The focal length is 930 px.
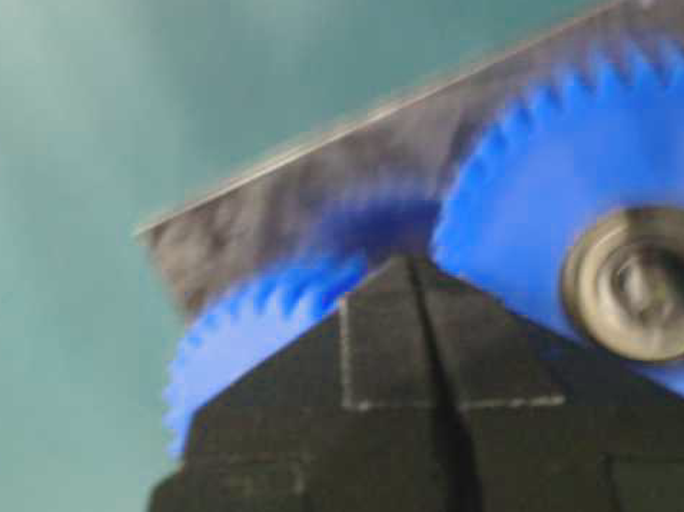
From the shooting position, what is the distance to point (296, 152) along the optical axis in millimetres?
201

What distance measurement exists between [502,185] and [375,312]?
0.149 ft

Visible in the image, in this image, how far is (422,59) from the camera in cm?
21.3

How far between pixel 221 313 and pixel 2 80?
4.37 inches

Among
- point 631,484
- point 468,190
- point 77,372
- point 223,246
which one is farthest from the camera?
point 77,372

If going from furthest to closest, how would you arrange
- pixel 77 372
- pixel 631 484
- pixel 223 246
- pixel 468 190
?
pixel 77 372 > pixel 223 246 > pixel 468 190 > pixel 631 484

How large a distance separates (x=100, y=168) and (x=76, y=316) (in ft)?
0.150

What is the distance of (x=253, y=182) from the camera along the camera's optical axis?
20.4cm

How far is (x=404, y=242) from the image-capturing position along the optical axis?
19.8 cm

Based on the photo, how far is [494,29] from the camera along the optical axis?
0.681 ft

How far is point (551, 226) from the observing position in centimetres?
15.6

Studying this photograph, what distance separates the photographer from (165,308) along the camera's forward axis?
0.254 m

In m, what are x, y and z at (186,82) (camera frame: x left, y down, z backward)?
(0.038, -0.043, -0.231)

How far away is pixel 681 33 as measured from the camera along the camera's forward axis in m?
0.173

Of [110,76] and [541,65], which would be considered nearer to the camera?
[541,65]

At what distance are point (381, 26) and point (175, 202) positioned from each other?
0.070 m

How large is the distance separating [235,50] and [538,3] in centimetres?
7.3

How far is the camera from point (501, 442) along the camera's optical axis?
89 millimetres

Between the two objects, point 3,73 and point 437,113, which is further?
point 3,73

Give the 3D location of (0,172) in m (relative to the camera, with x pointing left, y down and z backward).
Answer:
(0.092, -0.023, -0.254)

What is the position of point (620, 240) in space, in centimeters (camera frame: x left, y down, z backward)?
(-4.6, -0.2, -15.3)

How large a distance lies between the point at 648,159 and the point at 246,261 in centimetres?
9.4
